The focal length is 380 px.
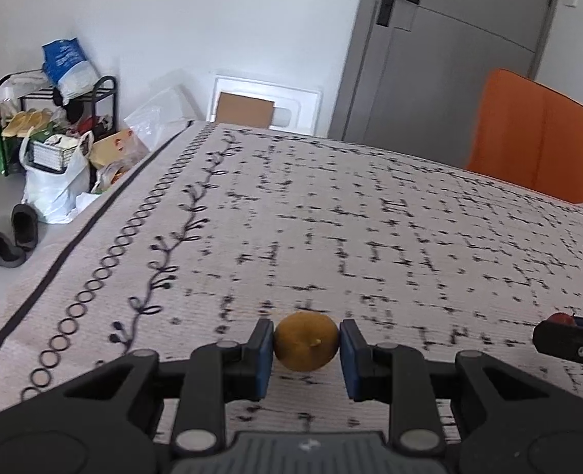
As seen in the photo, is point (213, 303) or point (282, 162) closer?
point (213, 303)

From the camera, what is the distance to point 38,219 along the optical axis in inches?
53.88

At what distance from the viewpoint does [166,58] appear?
59.65 inches

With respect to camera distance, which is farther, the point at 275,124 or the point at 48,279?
the point at 275,124

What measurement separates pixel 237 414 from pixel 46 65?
68.39 inches

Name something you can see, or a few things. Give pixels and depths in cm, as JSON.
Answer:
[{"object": "small yellow-brown fruit", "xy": [306, 341], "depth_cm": 13.3}, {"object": "patterned tablecloth", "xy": [364, 224], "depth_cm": 30.0}]

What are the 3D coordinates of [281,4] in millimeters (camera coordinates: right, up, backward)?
(-51, 958, -1382)

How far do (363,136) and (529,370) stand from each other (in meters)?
1.577

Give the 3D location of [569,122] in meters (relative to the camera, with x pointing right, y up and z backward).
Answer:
(0.644, 0.269, -0.692)

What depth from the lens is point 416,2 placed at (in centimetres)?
132.5

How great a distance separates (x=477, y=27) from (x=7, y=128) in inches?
87.39

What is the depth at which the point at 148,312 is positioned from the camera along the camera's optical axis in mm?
186

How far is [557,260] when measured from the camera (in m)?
0.307

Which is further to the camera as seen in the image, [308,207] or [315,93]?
[315,93]

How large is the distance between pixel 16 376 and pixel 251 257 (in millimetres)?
155

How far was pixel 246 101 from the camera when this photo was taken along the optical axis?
5.117 ft

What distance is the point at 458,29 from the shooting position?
1.370 m

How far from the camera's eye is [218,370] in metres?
0.087
